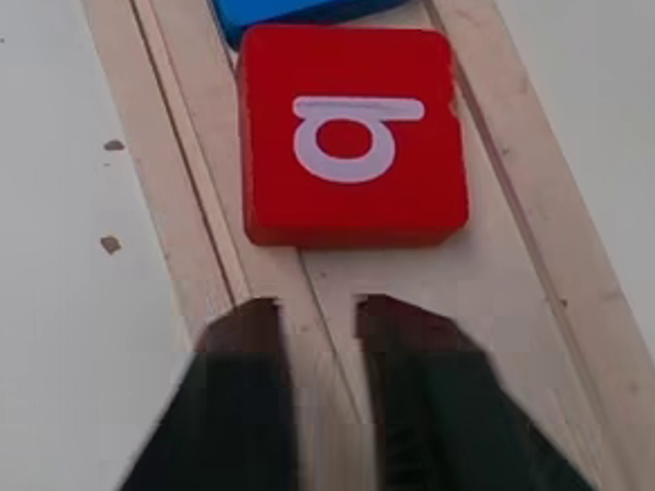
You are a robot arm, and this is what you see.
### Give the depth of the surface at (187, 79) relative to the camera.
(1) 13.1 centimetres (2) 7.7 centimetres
(1)

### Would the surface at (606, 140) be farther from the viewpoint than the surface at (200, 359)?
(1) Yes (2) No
(1)

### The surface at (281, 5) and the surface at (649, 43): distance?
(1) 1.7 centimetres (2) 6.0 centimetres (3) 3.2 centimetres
(2)

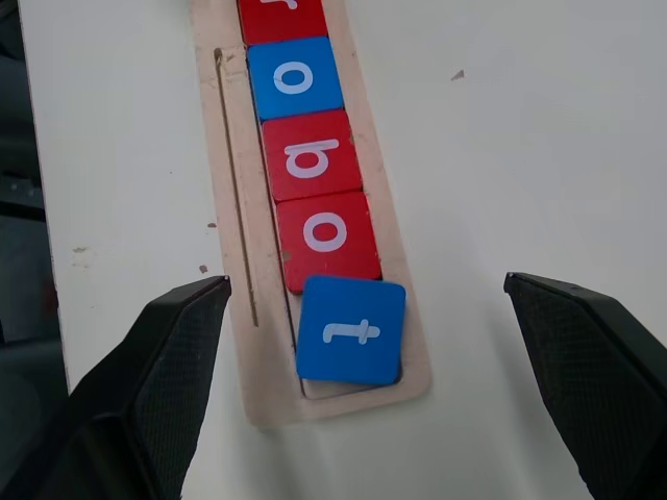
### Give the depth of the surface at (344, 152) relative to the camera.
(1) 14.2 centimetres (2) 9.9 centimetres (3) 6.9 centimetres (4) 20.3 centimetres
(1)

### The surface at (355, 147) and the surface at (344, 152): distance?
0.7 centimetres.

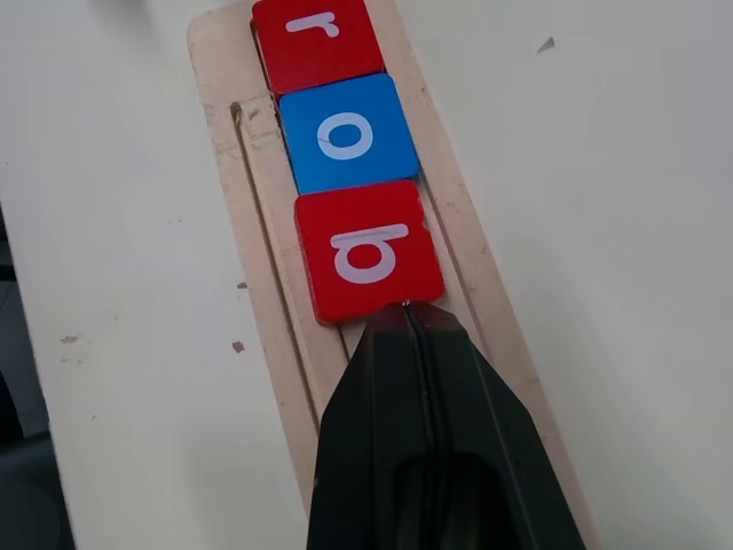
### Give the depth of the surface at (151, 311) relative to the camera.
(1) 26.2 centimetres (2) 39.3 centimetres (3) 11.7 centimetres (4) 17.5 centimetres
(3)

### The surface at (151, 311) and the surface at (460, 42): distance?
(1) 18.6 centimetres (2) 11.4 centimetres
(2)

